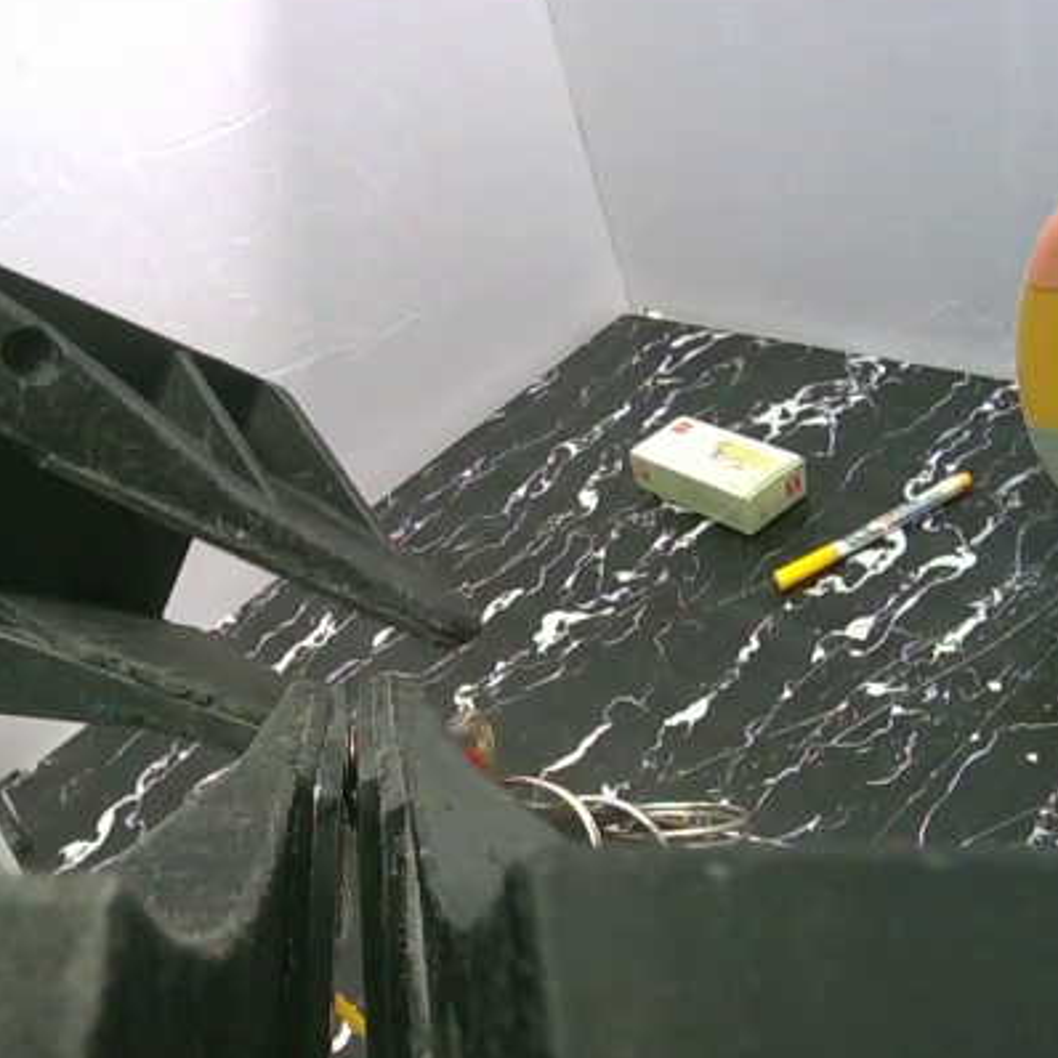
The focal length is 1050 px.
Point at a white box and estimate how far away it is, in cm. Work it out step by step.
Pixel: (735, 477)
Endpoints: (647, 441), (794, 504)
Apparent size = √((794 - 647)² + (504 - 441)²) = 160 px
Actual size ≈ 11.2 cm
Distance from the camera = focal length · actual size / apparent size = 1050 · 11.2 / 160 = 73.5 cm
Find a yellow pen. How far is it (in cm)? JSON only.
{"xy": [822, 556], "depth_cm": 64.5}
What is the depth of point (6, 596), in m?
0.172
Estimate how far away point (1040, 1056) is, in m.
0.030
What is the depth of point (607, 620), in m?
0.685
